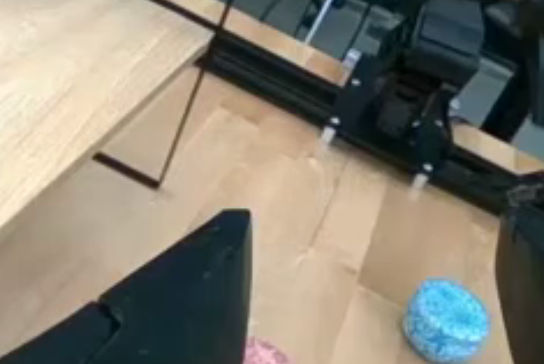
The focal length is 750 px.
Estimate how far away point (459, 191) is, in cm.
79.2
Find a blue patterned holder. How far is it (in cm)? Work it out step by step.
Pixel: (447, 325)
Endpoints: (413, 299), (478, 348)
Size in the image = √((478 - 413)² + (348 - 299)²) = 81 px
Real size ≈ 5.9 cm
Depth = focal length × real size / size in the image = 750 × 5.9 / 81 = 54.6 cm
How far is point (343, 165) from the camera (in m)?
0.758
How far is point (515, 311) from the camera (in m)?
0.097
